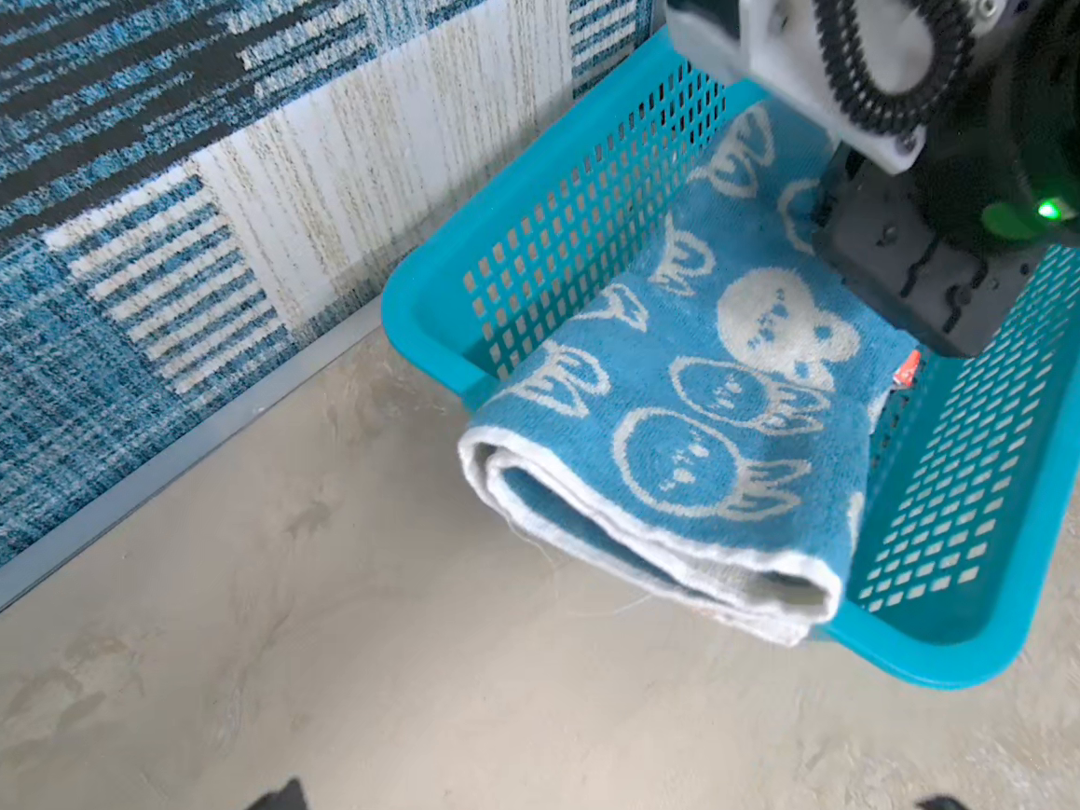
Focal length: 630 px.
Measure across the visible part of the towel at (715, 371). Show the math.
Actual span ≈ 13.9 cm
Edges: (613, 281), (863, 501)
Span in the image = √((863 − 613)² + (501 − 281)²) = 333 px
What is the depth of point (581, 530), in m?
0.223
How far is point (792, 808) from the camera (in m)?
0.270
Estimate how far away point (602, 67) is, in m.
0.469
